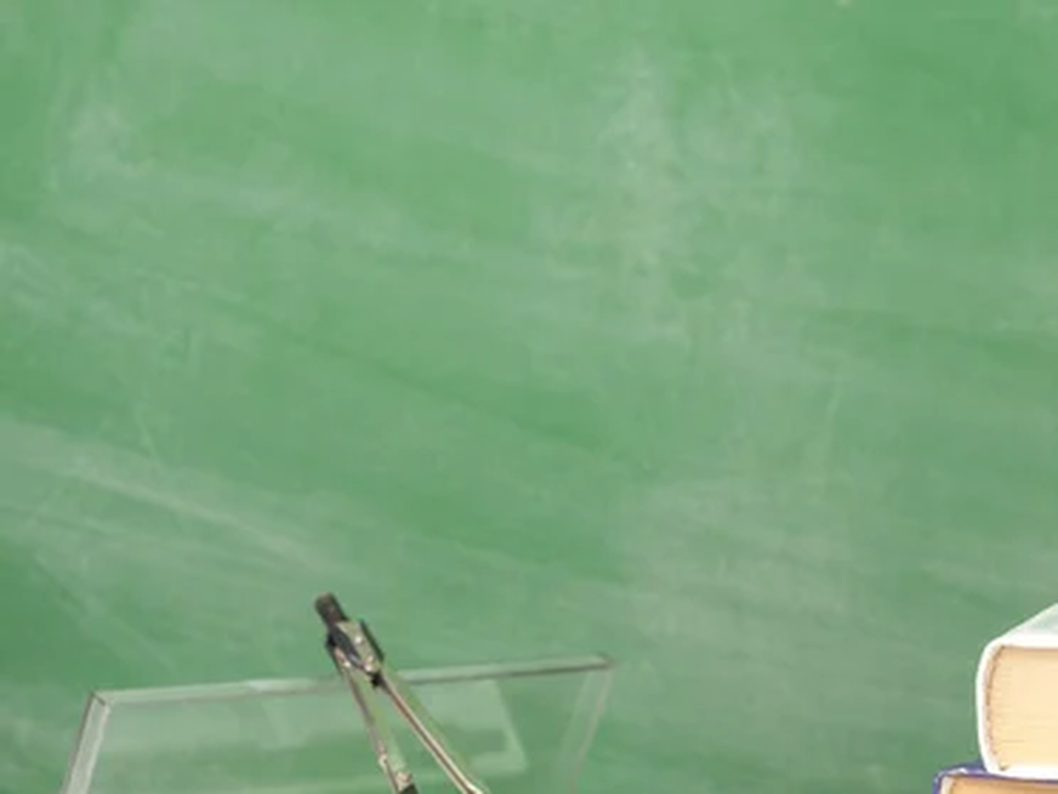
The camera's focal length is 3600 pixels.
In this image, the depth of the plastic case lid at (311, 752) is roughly 1.222 m.
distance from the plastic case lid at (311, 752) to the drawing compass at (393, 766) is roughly 0.061 m
